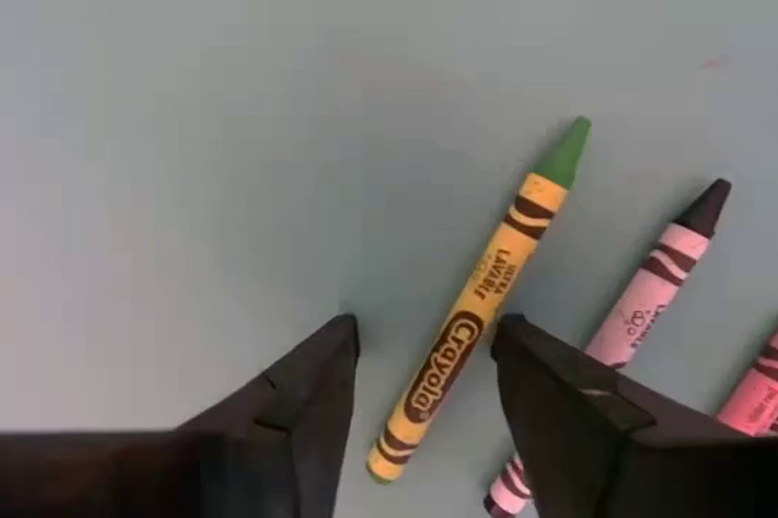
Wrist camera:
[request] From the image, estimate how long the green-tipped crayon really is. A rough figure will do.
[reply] 0.09 meters
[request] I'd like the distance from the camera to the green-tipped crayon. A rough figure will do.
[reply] 0.10 meters
